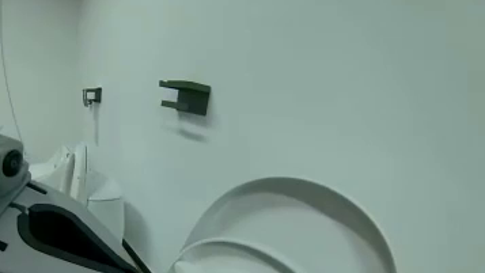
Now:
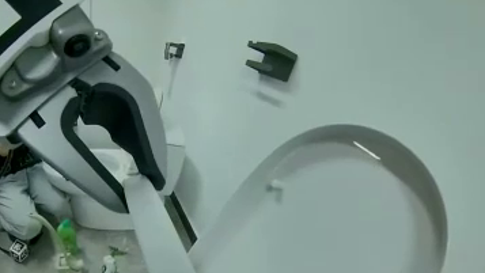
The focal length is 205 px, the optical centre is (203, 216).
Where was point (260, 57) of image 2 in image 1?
[174, 96]
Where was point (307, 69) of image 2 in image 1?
[222, 99]
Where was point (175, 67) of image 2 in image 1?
[97, 112]
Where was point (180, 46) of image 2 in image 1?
[97, 91]
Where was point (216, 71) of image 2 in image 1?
[136, 113]
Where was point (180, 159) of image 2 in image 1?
[120, 209]
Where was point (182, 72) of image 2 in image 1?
[104, 117]
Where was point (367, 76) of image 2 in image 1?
[283, 97]
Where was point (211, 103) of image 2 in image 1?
[138, 147]
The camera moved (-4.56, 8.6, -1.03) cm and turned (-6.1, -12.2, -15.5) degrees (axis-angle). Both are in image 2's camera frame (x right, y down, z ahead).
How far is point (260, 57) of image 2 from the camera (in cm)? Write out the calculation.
In image 1: (174, 96)
Lens distortion: too large to triangulate
Depth by eye ≈ 68.9 cm
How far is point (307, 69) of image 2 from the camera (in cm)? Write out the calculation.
In image 1: (222, 99)
Lens distortion: too large to triangulate
Depth by eye ≈ 52.5 cm
